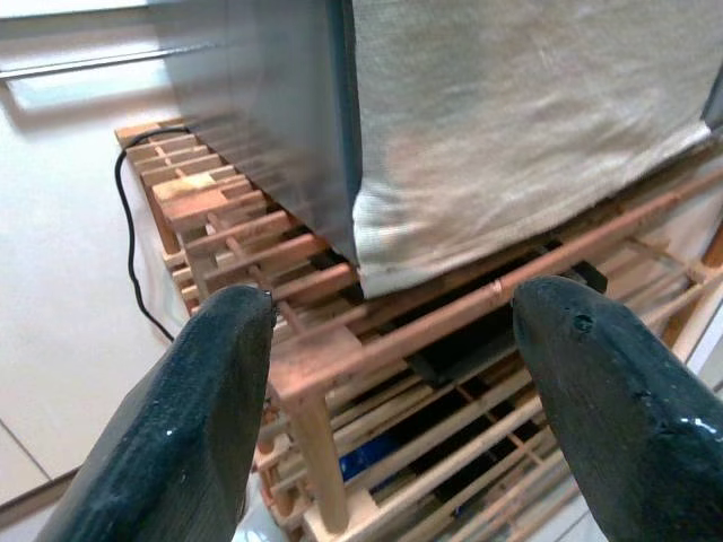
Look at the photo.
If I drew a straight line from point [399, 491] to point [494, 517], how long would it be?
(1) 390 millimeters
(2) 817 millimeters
(1) 390 millimeters
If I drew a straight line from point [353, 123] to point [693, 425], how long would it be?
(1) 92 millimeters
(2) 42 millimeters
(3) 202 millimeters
(3) 202 millimeters
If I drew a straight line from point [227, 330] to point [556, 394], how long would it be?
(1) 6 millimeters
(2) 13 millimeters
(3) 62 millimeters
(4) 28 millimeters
(3) 62 millimeters
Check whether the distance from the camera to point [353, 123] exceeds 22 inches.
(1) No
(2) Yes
(1) No
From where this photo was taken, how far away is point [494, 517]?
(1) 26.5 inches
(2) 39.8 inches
(1) 26.5 inches
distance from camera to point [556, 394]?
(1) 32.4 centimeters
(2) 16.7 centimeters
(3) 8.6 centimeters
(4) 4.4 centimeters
(3) 8.6 centimeters
